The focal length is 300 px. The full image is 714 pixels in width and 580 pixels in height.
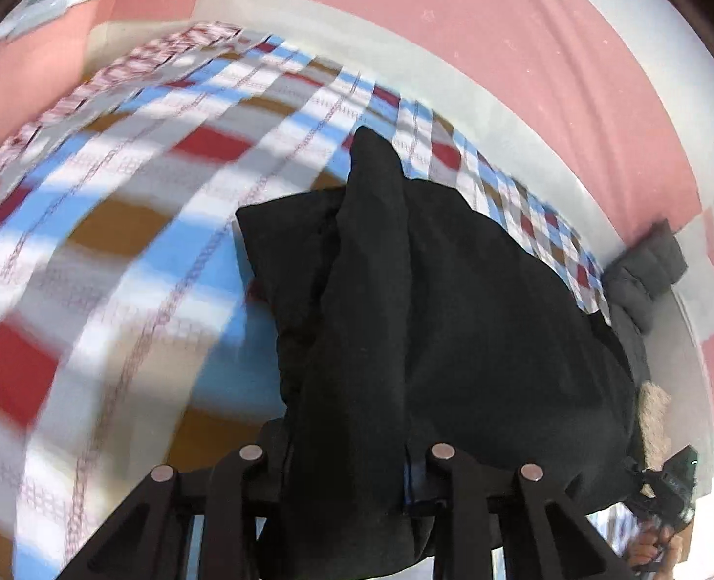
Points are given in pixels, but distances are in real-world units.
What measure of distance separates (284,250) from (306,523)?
0.151 metres

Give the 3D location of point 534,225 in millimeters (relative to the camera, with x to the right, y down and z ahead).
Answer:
(474, -179, 690)

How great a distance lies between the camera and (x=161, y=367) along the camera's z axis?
14.8cm

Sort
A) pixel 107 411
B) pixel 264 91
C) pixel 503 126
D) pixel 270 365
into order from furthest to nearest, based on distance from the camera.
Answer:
pixel 503 126 → pixel 264 91 → pixel 270 365 → pixel 107 411

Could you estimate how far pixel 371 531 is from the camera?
0.205ft

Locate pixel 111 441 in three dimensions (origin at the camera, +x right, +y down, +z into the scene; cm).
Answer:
(-13.5, 8.0, 10.7)

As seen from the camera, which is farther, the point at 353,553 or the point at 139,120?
the point at 139,120

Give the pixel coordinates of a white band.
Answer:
(479, 79)

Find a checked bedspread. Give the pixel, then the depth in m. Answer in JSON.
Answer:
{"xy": [104, 253], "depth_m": 0.157}

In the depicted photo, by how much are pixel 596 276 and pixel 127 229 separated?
4.139 ft

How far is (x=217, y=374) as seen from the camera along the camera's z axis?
0.167 metres

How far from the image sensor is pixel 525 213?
0.676m

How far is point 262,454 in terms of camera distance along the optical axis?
2.75 inches

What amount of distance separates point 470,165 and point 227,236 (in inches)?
22.81

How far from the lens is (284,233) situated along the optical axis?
0.192 m

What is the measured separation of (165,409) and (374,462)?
0.132 metres

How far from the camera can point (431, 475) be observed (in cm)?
6.8

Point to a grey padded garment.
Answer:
[647,272]

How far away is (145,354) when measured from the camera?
14.6 cm

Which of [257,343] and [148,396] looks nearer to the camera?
[148,396]

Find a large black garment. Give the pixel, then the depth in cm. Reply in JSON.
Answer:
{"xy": [446, 312], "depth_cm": 18.5}
